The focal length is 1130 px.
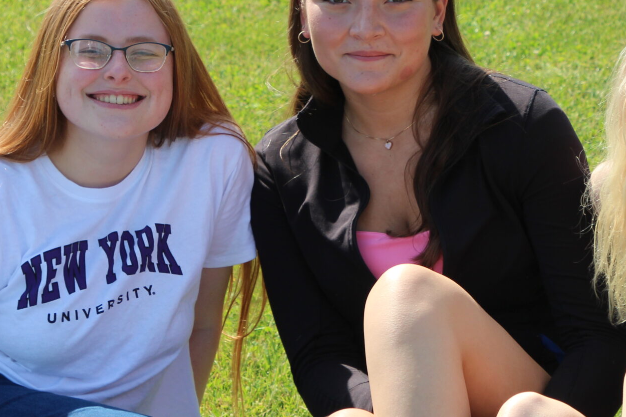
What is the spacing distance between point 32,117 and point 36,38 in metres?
0.25

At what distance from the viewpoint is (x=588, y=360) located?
299cm

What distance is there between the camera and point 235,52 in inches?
302

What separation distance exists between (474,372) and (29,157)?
1.35 meters

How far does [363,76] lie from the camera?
10.4 feet

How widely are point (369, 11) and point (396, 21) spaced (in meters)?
0.08

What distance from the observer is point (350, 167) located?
3.30 metres

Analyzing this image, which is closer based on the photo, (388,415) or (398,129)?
(388,415)

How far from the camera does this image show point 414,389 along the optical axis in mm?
2676

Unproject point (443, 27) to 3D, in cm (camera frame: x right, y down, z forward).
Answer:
(39, -54, 335)

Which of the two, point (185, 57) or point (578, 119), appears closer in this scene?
point (185, 57)

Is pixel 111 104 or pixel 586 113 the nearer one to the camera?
pixel 111 104

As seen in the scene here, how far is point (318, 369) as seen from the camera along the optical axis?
320 cm

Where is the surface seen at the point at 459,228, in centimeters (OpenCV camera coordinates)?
(41, 6, 314)

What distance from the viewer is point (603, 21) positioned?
25.2 ft

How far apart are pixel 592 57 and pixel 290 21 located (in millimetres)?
4116

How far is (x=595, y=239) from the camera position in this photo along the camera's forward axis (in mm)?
3003

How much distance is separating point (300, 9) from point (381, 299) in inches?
40.1

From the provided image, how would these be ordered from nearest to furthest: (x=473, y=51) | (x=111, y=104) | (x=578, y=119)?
(x=111, y=104), (x=578, y=119), (x=473, y=51)

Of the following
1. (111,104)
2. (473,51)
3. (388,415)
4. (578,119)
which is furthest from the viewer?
(473,51)

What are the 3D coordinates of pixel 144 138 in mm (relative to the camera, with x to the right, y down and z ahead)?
(-483, -202, 3328)

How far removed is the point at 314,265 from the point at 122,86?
28.9 inches

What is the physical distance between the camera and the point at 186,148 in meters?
3.34
